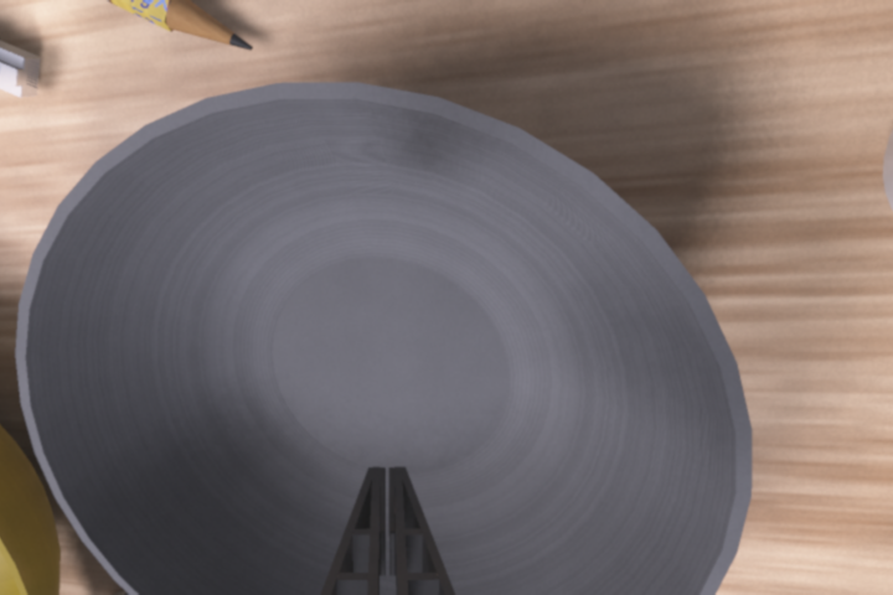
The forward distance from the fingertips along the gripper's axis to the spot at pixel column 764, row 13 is 4.1 centimeters.
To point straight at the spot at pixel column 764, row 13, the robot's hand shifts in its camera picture up.
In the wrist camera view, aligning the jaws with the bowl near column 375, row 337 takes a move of 0.4 centimeters left and 0.8 centimeters up.
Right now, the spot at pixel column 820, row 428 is 13.0 centimeters from the gripper tips.
